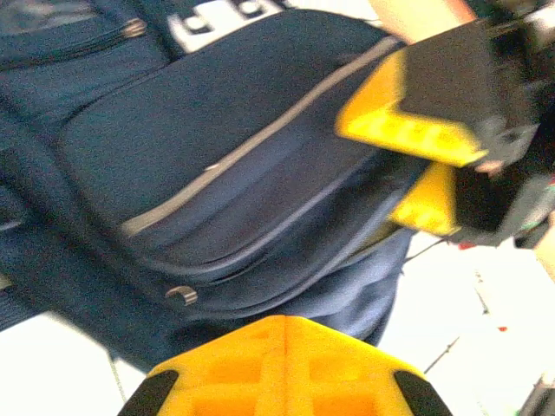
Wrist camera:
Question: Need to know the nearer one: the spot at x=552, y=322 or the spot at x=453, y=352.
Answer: the spot at x=453, y=352

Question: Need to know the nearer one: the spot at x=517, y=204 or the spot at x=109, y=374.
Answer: the spot at x=517, y=204

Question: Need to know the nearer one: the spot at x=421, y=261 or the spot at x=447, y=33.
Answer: the spot at x=447, y=33

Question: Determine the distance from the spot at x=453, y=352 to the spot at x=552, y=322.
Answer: 23.1 cm

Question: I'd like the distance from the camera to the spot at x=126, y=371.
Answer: 22.3 cm

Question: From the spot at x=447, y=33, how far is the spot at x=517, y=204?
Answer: 8.0 cm

